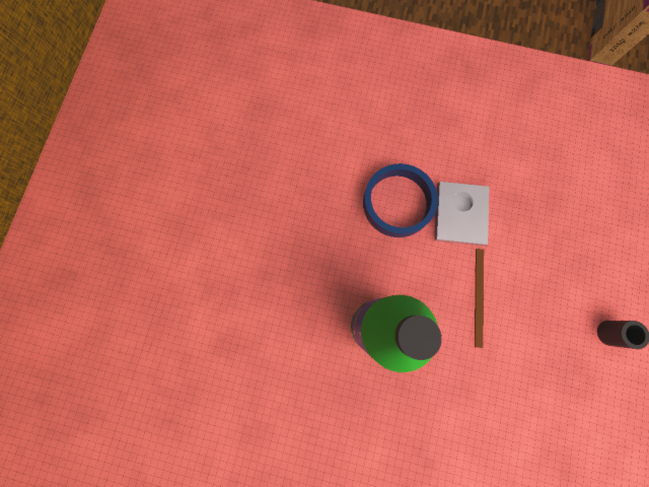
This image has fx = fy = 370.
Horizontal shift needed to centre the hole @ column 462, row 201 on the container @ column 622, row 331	9 in
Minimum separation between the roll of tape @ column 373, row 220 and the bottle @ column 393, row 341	3 in
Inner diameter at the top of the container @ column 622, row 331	1 in
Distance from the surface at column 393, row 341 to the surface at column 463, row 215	10 in
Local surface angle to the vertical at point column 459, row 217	90 degrees
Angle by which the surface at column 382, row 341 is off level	64 degrees
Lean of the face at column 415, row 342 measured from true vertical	90 degrees
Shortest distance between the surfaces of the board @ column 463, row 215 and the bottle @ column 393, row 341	4 in
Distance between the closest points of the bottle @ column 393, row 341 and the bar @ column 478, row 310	3 in
